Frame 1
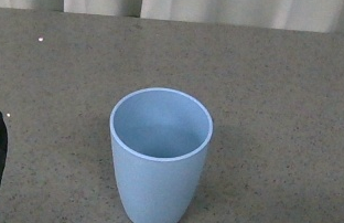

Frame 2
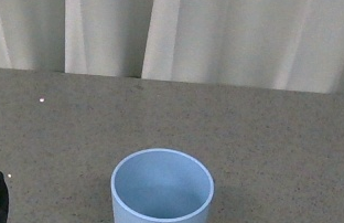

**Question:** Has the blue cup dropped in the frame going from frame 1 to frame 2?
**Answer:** yes

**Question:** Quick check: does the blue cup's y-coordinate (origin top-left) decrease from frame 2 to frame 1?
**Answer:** yes

